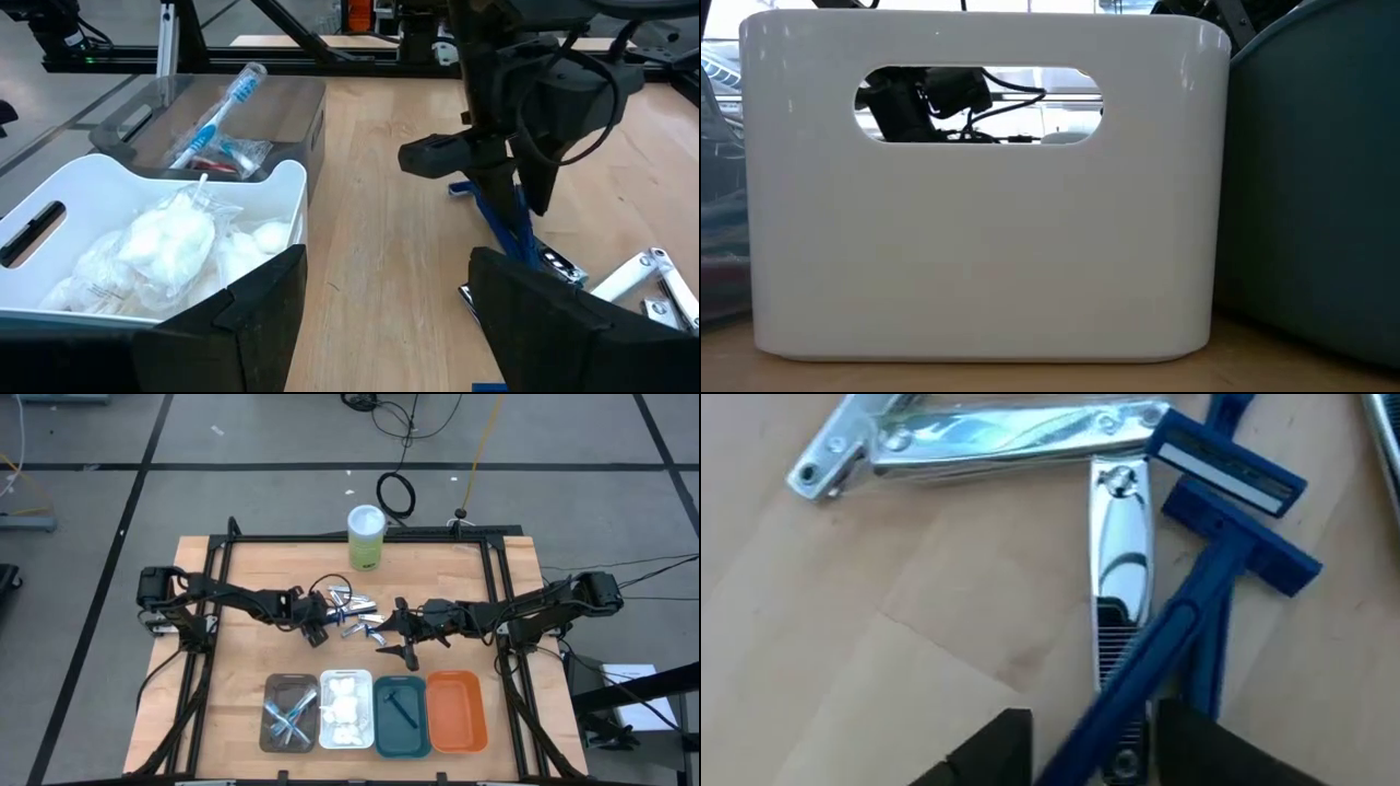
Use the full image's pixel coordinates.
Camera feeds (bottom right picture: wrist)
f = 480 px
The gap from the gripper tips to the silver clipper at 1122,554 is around 4 centimetres.
